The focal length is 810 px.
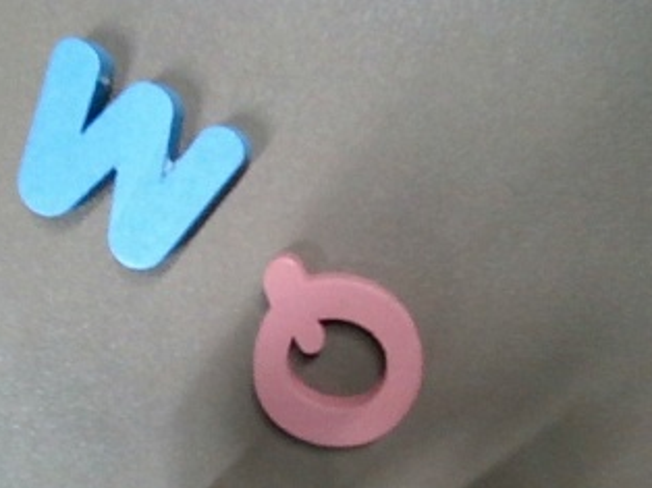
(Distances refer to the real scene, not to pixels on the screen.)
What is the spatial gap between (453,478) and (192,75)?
0.305 ft

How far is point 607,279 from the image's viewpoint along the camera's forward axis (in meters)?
0.15

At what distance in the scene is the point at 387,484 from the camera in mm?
159

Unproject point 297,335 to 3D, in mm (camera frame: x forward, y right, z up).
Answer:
(149, -5, -17)

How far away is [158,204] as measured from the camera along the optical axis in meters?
0.15

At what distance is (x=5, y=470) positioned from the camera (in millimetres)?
165

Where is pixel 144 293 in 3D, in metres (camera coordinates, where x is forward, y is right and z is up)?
(0.158, -0.036, -0.010)

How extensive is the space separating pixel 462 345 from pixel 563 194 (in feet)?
0.11

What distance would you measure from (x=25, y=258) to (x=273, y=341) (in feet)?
0.17

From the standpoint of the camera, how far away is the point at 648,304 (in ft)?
0.49

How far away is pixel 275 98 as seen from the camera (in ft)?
0.50

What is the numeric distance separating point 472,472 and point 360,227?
5.4 cm

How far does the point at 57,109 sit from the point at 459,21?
0.07m

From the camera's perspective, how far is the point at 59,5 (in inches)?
6.01

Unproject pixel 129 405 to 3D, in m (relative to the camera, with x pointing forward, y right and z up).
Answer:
(0.162, -0.040, -0.033)

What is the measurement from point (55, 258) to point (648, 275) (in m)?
0.11

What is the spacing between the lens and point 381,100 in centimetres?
15.0

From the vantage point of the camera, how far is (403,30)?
0.15 m
